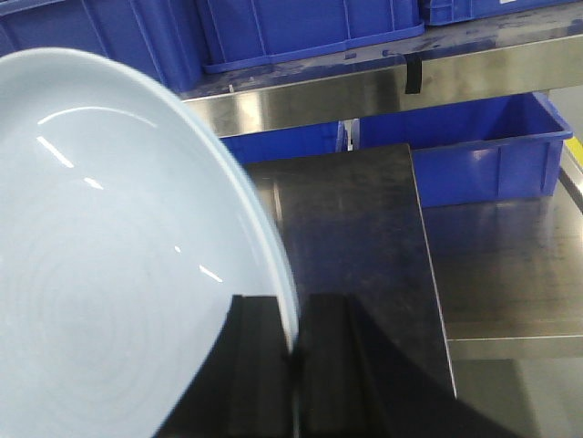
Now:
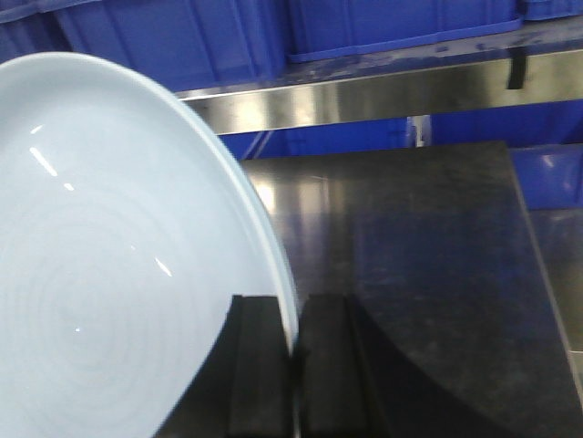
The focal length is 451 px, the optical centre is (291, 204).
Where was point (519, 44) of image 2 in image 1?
[420, 49]
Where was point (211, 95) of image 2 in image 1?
hidden
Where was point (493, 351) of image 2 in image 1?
hidden
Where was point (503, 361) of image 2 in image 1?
hidden
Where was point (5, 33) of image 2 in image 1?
out of view
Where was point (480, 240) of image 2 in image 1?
[378, 242]
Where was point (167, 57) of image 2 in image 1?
hidden
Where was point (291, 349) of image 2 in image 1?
on the gripper
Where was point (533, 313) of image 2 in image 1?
[419, 311]
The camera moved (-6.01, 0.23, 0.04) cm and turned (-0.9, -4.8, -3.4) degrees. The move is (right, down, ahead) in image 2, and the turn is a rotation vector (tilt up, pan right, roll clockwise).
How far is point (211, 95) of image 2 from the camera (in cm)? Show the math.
Same point in image 1: hidden, so can't triangulate
Depth ~ 64.6 cm
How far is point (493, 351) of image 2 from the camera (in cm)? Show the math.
Same point in image 1: hidden, so can't triangulate
Depth ~ 33.3 cm
